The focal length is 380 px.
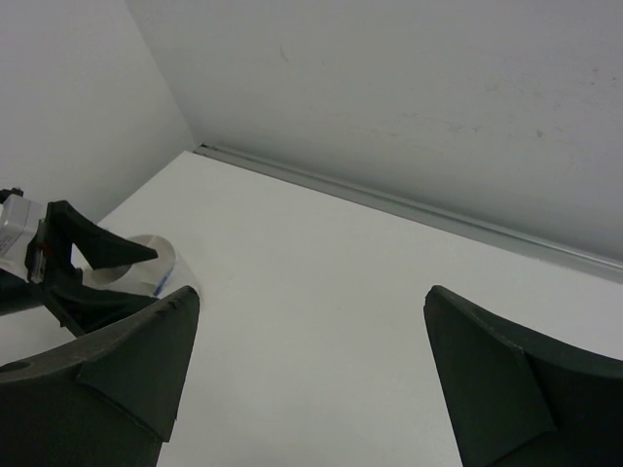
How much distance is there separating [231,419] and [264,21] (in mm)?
558

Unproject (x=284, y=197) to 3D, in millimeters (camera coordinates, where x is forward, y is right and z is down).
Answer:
(684, -56, -68)

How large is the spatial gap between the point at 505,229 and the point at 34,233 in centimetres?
57.5

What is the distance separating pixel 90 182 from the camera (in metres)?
0.783

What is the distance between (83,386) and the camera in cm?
7.5

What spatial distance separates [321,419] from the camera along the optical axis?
1.389 feet

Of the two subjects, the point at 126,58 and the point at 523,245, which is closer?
the point at 523,245

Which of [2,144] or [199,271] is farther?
[2,144]

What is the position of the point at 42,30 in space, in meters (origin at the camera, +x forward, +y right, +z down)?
(0.640, -0.463, -0.347)

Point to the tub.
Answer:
(160,258)

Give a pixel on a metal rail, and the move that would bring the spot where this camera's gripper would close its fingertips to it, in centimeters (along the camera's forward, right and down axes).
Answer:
(409, 206), offset (48.7, 15.6, -7.2)

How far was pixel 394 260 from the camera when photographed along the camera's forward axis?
548mm

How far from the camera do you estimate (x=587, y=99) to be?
412mm

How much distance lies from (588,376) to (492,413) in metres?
0.039

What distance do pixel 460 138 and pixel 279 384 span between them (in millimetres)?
407

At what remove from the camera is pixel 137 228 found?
706 mm

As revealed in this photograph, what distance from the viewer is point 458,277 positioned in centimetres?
50.9

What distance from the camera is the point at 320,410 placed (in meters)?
0.430

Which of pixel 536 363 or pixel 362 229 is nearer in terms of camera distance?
pixel 536 363
